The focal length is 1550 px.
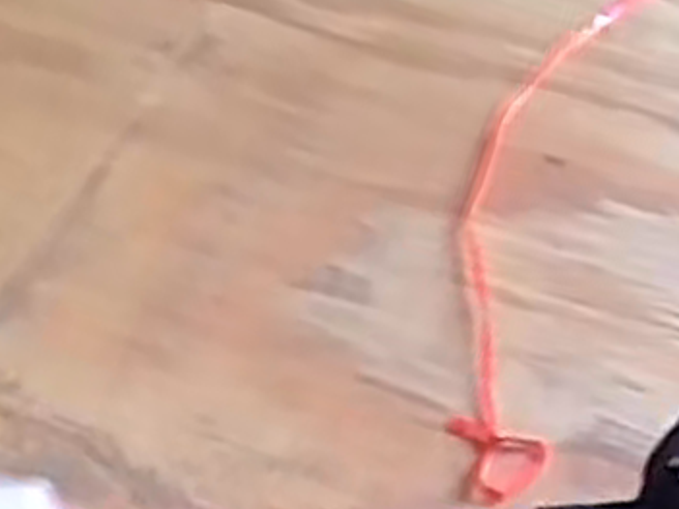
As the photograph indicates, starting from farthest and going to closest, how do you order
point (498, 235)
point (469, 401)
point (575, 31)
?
point (575, 31)
point (498, 235)
point (469, 401)

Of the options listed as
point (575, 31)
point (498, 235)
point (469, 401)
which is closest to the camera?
point (469, 401)

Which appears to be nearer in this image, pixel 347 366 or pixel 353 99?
pixel 347 366

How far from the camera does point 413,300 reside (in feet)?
1.86

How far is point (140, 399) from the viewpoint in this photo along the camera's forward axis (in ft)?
1.74

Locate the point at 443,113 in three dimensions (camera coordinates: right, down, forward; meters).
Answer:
(0.044, -0.059, 0.643)

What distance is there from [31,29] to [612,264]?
10.22 inches

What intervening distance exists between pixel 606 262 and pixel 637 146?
69 mm

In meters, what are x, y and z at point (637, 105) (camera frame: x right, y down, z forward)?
(0.127, -0.064, 0.652)

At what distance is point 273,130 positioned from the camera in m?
0.63

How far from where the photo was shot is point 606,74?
0.66 meters

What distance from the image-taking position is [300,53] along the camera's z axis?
65.9 centimetres

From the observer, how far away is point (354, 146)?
0.62 metres

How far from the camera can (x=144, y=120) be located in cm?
62.5

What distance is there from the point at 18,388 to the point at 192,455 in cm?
6.4

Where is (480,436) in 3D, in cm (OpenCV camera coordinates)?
(4.8, 6.2, 52.6)

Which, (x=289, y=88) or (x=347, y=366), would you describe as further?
(x=289, y=88)

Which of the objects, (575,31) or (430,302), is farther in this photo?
(575,31)

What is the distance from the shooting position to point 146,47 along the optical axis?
650mm

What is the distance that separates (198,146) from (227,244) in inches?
2.09

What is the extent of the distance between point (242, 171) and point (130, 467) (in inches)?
5.73

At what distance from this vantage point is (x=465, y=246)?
59.2 cm

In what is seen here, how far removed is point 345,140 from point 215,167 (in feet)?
0.18
